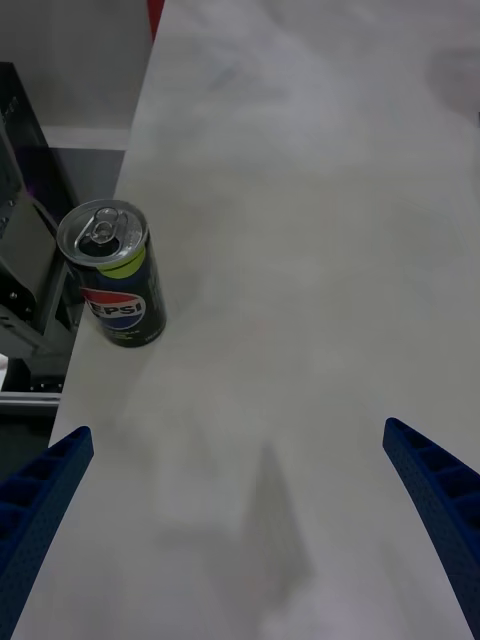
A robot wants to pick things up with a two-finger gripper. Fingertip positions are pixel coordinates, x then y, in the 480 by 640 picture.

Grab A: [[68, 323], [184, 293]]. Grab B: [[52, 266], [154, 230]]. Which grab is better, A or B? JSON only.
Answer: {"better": "B", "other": "slips"}

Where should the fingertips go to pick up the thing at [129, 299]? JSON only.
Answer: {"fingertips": [[53, 280], [168, 248]]}

